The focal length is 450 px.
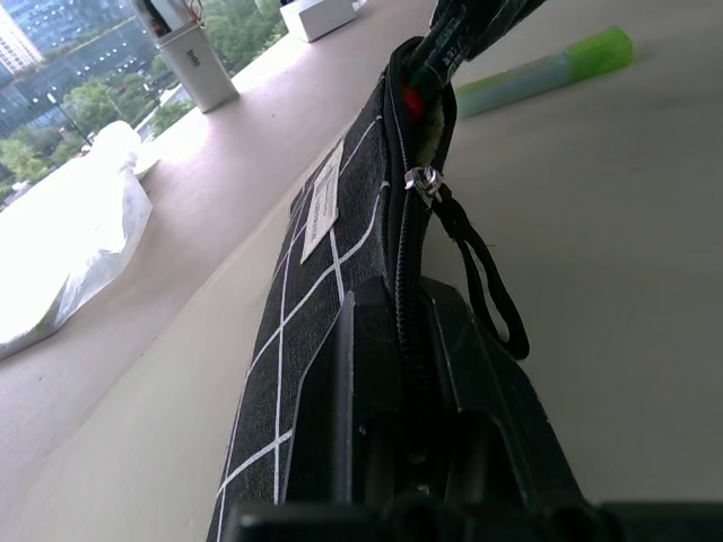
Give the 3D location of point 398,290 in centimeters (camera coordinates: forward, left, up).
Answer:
(8.1, -0.7, -0.3)

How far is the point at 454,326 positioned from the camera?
7.2 cm

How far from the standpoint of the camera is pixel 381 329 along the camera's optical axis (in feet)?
0.237

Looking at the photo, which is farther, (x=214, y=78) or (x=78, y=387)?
(x=214, y=78)

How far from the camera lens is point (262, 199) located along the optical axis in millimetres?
329

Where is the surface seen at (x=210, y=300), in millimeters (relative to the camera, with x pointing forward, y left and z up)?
(254, 85, -16)

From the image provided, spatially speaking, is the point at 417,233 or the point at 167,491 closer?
the point at 417,233

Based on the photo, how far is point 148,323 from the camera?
0.268m

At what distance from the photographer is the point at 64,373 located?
264mm

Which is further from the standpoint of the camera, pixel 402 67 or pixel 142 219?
pixel 142 219

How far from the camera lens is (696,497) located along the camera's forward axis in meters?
0.109

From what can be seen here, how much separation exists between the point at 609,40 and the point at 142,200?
1.223 feet

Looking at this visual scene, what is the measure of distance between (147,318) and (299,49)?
0.561 m

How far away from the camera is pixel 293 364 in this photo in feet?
0.430

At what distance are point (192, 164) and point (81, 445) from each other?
0.328 meters

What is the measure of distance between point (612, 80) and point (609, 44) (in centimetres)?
2.0

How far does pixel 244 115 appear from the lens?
0.529 m
